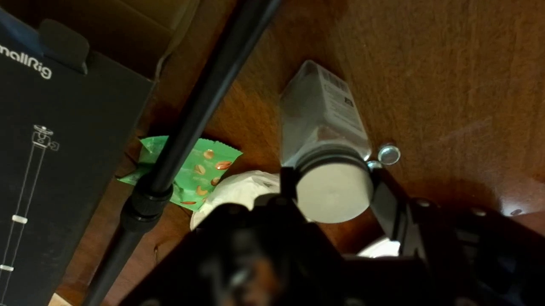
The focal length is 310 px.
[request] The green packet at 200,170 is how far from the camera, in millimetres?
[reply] 282
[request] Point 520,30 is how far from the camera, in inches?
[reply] 8.5
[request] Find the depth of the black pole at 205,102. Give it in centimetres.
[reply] 19.1
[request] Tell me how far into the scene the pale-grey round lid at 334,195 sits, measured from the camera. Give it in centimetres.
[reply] 16.0
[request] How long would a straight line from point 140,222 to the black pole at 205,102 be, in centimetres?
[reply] 14.3
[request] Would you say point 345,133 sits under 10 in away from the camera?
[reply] yes
